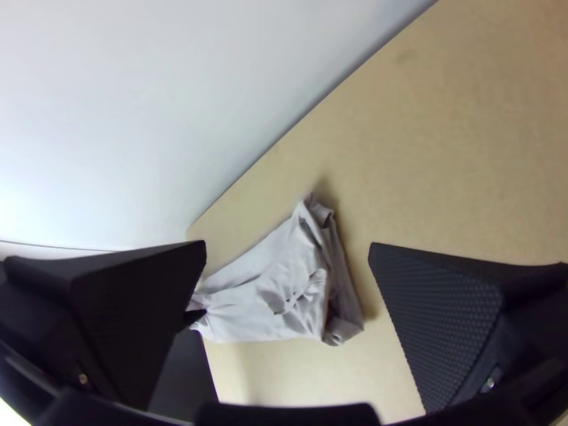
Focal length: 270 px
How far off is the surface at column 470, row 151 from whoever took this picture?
Approx. 23.4 cm.
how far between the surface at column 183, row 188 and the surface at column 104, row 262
Approx. 66.1 cm.
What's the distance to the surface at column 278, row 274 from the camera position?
Approx. 48.6 cm.
